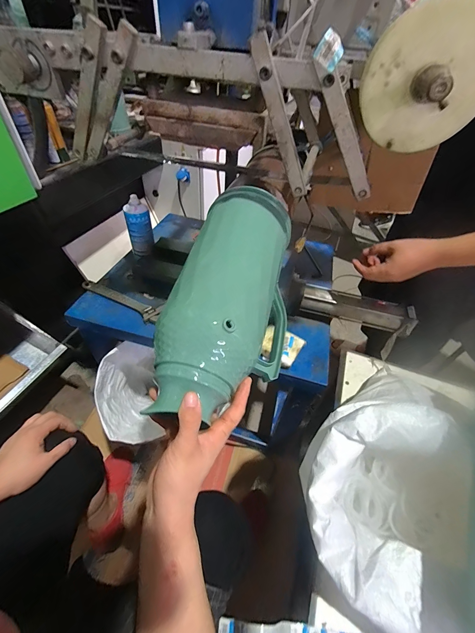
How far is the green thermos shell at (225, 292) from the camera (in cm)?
39.5
